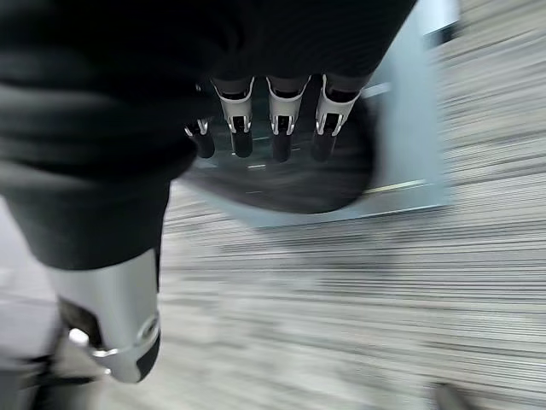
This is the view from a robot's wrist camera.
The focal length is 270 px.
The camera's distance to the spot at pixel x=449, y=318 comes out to 48.5 cm.
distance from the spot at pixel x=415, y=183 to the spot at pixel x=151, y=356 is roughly 45.5 cm
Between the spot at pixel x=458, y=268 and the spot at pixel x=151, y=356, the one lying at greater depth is the spot at pixel x=458, y=268.
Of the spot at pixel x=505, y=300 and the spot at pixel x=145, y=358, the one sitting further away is the spot at pixel x=505, y=300.
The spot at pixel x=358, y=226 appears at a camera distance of 65.6 cm.
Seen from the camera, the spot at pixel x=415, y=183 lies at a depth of 42.6 cm.
